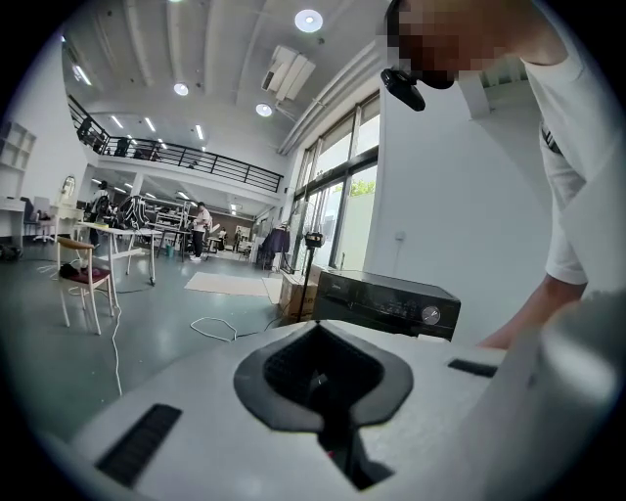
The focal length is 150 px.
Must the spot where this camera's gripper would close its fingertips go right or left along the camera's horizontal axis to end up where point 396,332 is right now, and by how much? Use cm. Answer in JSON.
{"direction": "right", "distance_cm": 29.5}

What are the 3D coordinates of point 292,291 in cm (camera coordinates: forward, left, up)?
(178.6, 27.4, -52.6)

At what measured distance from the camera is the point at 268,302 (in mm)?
2160

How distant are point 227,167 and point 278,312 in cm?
554.6

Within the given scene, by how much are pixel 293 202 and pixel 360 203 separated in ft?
10.44

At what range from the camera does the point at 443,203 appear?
3.283 ft

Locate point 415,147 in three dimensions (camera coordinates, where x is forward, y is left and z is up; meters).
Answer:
(1.244, -1.084, 1.101)

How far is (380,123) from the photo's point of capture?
5.453 ft

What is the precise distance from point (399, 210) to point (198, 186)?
6.59 meters

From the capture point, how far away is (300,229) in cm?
409.0

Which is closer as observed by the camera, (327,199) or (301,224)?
(327,199)

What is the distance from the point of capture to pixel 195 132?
3.92 m

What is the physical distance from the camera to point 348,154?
269.3 cm

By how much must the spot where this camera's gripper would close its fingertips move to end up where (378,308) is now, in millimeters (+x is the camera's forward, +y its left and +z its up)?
(416, -235, -179)

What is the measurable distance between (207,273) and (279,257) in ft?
7.75

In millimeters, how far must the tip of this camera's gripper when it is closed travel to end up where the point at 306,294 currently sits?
1816

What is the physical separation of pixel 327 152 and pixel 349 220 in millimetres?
2564

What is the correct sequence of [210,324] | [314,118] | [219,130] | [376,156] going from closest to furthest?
1. [210,324]
2. [376,156]
3. [314,118]
4. [219,130]

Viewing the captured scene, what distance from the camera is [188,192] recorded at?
5.54m

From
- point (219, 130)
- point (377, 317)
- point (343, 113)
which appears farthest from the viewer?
point (219, 130)

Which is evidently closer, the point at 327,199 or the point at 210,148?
the point at 327,199

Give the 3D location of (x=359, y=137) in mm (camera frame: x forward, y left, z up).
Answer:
(2606, -922, 2320)

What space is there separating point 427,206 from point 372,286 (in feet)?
3.63

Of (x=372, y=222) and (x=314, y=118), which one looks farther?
(x=314, y=118)

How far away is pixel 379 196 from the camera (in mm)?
1604

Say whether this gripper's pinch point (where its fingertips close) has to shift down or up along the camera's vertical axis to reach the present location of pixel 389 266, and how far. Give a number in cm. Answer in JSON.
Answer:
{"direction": "down", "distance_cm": 12.6}

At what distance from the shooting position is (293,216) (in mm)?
4824
